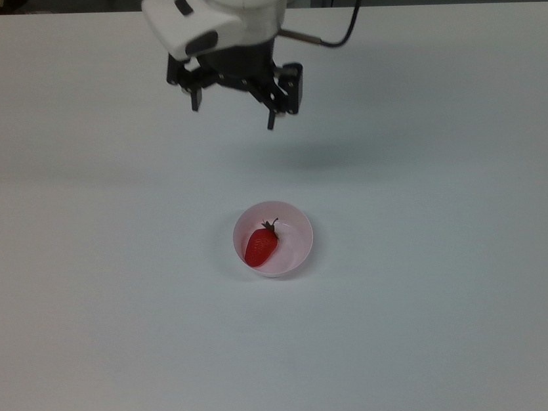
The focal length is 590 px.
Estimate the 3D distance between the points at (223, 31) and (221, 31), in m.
0.002
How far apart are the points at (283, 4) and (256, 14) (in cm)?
3.4
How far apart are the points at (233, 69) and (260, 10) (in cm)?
8.8
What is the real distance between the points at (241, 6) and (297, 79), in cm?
13.7
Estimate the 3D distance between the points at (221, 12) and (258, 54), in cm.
7.5
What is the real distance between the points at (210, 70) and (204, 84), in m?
0.020
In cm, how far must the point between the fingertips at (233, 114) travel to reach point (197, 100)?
4.9
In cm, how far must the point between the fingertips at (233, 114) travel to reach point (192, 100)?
5.4
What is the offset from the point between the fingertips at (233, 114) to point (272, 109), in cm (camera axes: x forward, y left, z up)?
-4.3, -5.1, -0.2
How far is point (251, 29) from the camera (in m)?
0.528
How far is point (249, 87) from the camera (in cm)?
63.3
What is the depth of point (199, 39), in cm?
51.1
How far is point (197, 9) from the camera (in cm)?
50.9
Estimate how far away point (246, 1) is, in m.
0.497
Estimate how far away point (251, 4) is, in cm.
50.4
